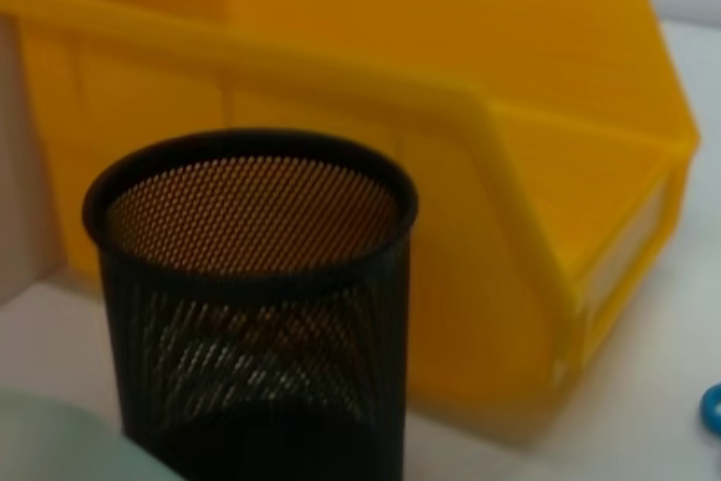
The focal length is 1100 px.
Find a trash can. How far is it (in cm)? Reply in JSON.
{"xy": [255, 246], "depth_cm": 32.1}
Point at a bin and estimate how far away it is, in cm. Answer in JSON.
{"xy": [505, 71], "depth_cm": 43.8}
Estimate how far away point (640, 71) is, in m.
0.41
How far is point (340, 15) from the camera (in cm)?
46.1
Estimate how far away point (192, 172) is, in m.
0.30
